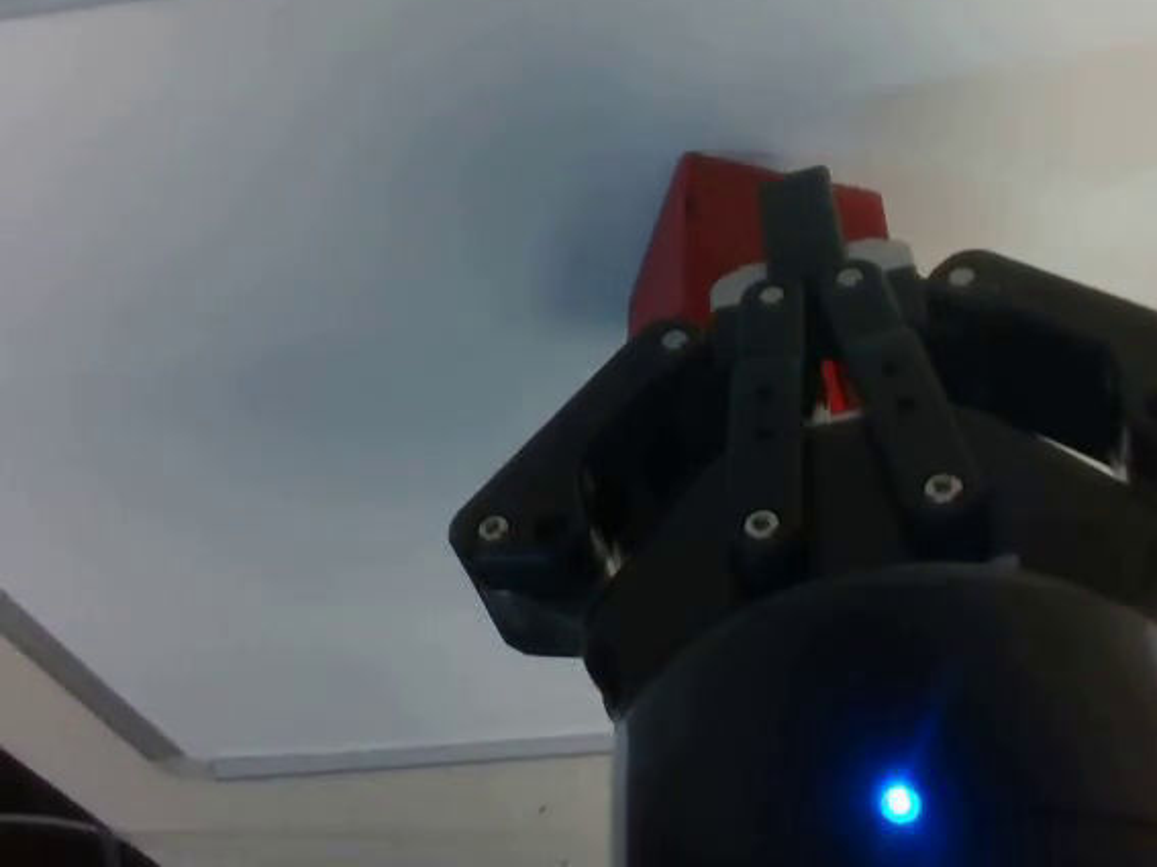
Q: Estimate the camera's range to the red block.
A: About 11.0 in
